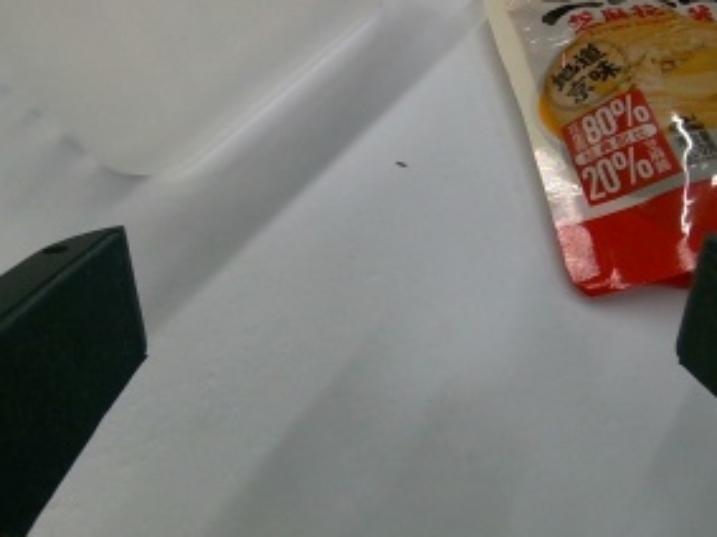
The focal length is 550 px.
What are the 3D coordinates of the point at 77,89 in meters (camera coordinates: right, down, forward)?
(-0.076, -0.048, 0.147)

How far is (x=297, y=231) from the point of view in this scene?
0.539 ft

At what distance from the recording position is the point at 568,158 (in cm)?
15.3

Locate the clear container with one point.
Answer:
(150, 44)

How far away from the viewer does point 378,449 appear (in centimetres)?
12.8

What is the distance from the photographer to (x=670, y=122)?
141 mm

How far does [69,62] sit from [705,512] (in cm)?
18.0

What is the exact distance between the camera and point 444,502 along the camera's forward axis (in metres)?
0.120

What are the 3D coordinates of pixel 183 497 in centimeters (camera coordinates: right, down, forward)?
(-4.1, 5.4, 12.9)

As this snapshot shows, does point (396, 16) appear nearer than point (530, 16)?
No

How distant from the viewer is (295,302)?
0.498 ft

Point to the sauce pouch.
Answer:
(675,122)

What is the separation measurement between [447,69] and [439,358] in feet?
0.354

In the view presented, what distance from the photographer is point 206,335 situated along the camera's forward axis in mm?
151

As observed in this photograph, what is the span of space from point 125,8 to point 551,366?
0.135m

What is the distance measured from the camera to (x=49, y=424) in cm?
6.9

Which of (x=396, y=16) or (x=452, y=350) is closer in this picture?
(x=452, y=350)

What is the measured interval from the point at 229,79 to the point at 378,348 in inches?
3.80

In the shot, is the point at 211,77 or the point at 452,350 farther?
the point at 211,77
